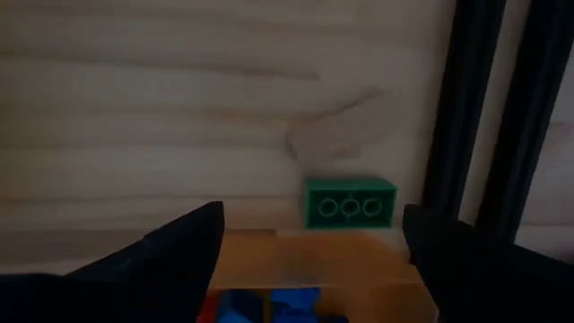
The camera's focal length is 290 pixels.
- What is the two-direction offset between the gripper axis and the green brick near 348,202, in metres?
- Right: 0.032 m, down: 0.045 m
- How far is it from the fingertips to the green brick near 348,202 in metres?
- About 0.108 m
